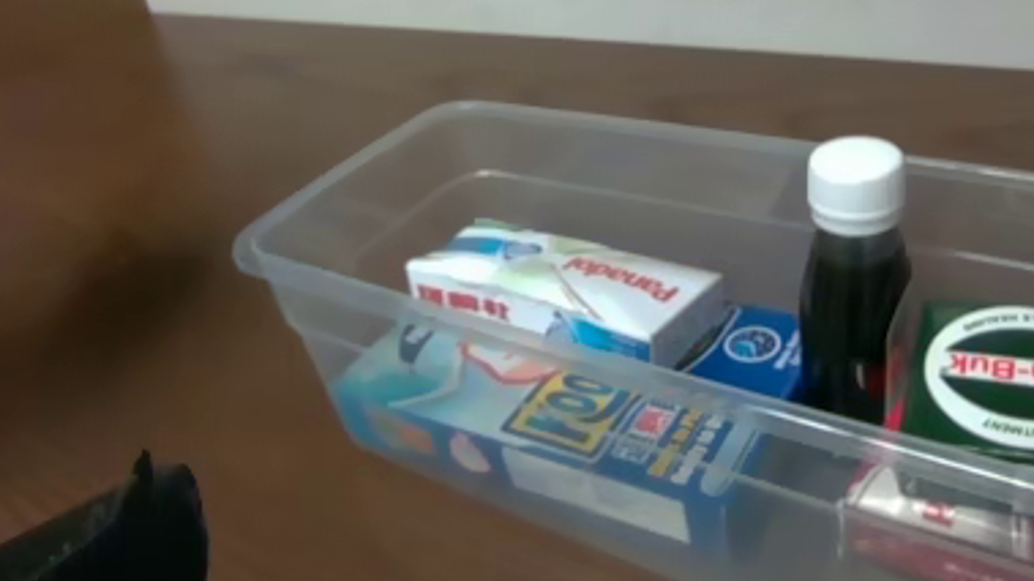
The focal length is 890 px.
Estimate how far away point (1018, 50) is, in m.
0.575
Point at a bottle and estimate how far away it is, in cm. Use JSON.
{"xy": [858, 260], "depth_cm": 27.9}
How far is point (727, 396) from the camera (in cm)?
21.8
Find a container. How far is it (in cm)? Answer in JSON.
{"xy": [669, 192], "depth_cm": 35.8}
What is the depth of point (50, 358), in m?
0.441
